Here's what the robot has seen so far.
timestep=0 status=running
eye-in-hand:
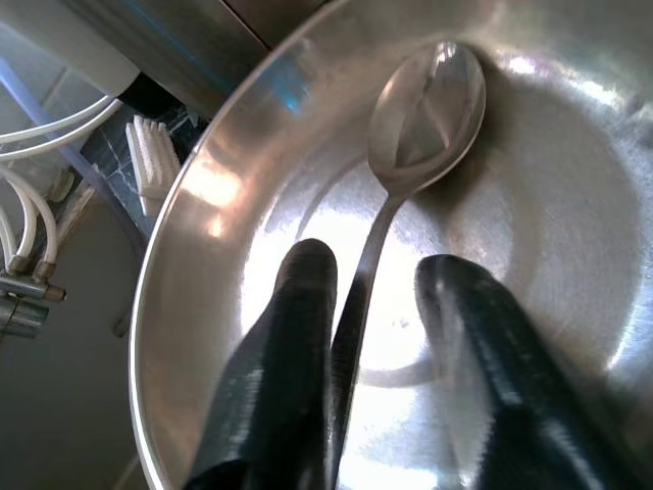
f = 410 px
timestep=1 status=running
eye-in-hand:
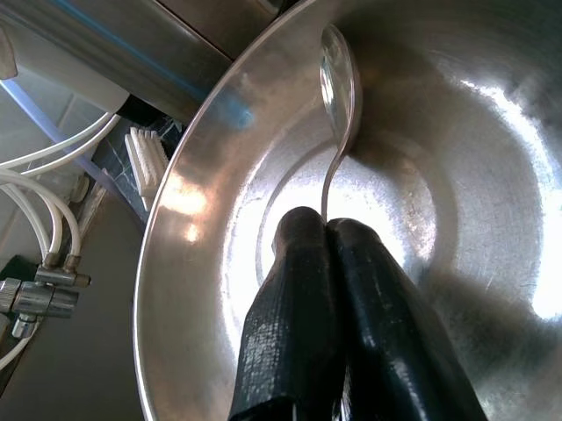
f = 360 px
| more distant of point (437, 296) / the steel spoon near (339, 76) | the steel spoon near (339, 76) |
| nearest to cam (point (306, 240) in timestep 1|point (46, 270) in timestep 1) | point (306, 240) in timestep 1 |
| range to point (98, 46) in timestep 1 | 0.186m |
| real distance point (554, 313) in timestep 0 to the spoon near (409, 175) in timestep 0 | 0.061m |
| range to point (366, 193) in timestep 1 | 0.132m |
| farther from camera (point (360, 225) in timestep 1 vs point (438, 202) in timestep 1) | point (438, 202) in timestep 1 |
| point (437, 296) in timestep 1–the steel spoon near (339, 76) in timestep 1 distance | 0.086m |
